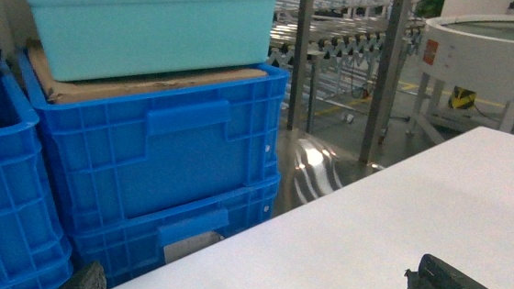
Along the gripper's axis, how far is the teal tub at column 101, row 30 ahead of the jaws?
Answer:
0.400 metres along the approach axis.
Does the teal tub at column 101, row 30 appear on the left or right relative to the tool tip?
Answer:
I'm going with left.
